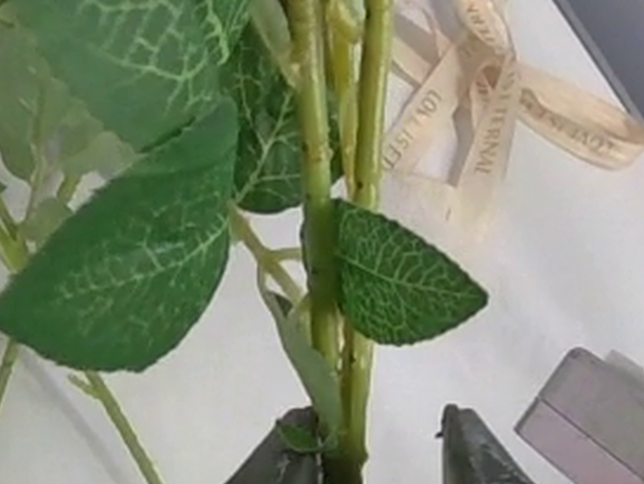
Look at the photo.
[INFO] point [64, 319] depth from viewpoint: 0.109 meters
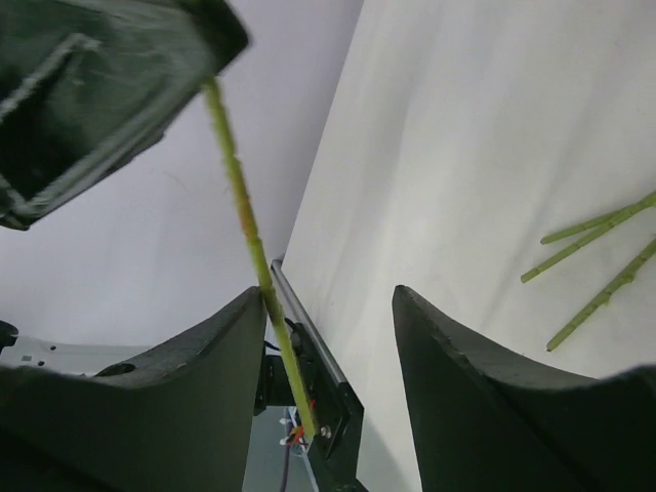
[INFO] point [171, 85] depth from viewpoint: 0.092 meters
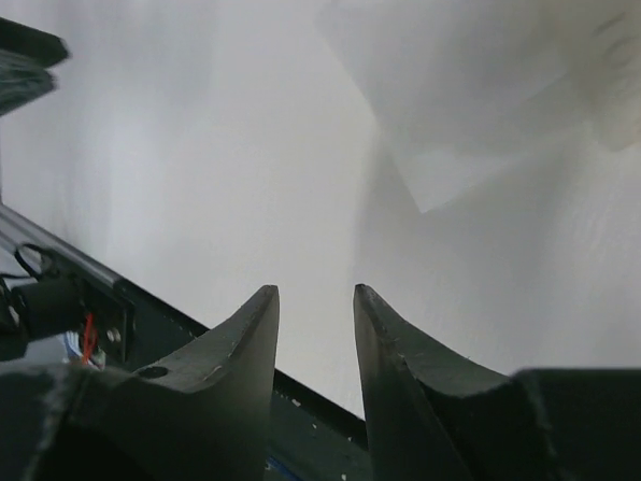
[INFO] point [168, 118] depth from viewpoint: 0.355 meters
